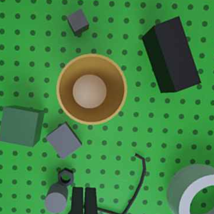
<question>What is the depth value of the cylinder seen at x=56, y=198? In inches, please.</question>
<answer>Approximately 12.2 inches.</answer>
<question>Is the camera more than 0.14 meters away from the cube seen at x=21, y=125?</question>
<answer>Yes.</answer>
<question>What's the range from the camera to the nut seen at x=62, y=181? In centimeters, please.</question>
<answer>Approximately 34.0 centimeters.</answer>
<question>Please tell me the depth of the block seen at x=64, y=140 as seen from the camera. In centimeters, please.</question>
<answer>Approximately 32.4 centimeters.</answer>
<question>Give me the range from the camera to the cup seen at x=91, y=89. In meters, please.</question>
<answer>Approximately 0.343 meters.</answer>
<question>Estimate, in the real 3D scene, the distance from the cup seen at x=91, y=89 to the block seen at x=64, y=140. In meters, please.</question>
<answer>Approximately 0.095 meters.</answer>
